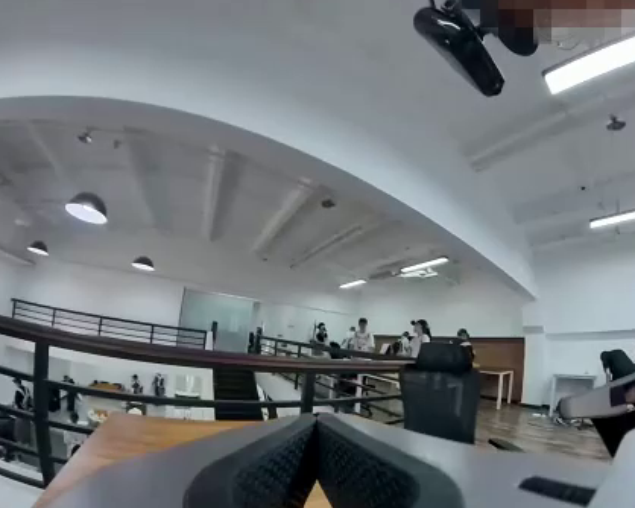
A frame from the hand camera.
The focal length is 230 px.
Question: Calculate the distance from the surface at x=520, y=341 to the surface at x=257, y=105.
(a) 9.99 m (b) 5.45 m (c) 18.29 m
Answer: (b)

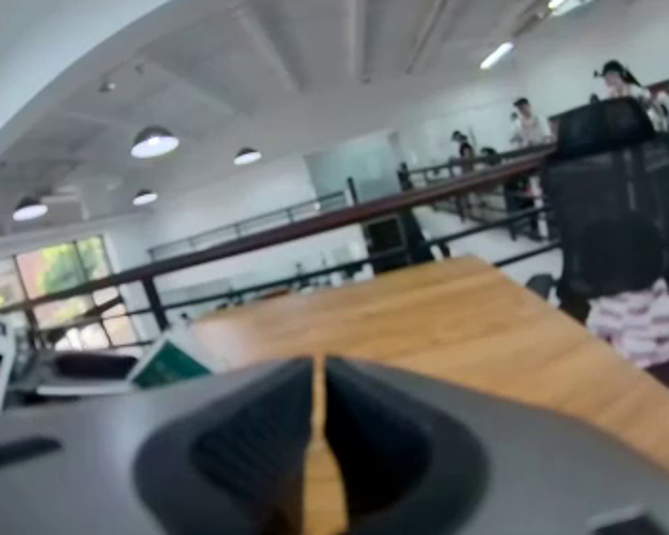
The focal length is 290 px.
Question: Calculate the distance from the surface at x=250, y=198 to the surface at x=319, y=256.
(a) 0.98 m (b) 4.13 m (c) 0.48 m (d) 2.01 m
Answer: (d)

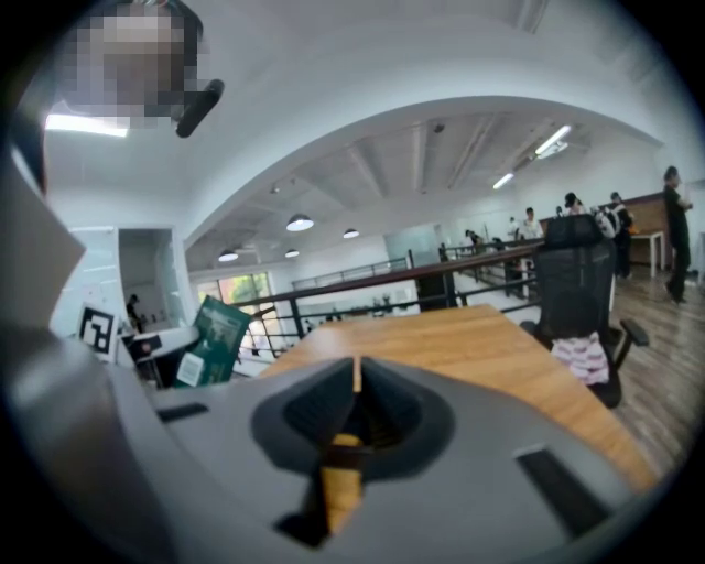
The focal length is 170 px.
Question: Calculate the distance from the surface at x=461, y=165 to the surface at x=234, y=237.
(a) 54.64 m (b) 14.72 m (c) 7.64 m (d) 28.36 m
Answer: (c)

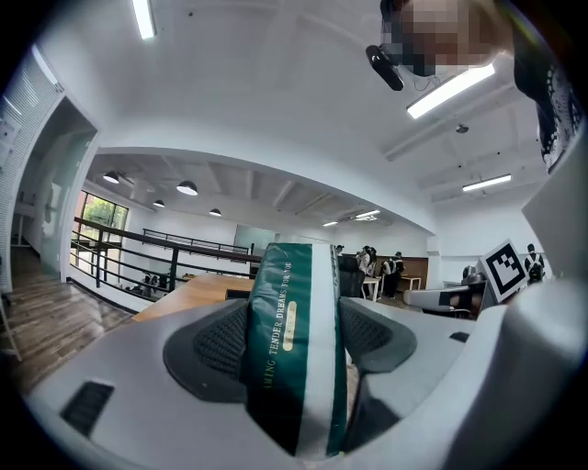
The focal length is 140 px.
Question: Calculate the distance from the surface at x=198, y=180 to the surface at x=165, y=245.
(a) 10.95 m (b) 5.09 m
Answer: (b)

